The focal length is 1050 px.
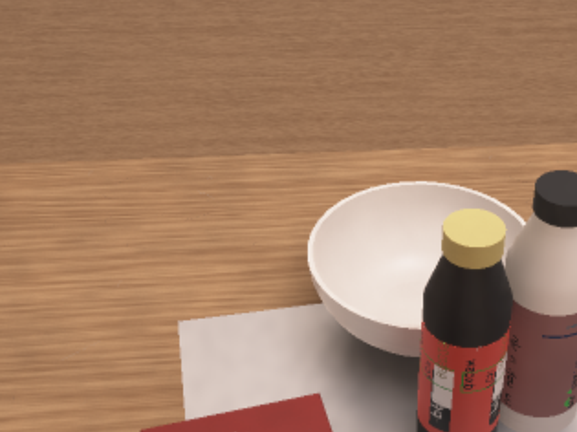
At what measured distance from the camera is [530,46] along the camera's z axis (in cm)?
239.8

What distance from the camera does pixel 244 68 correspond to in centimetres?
234.3

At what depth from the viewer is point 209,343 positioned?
640mm

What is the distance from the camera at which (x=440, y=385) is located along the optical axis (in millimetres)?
529

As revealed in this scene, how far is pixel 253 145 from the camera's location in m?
2.099
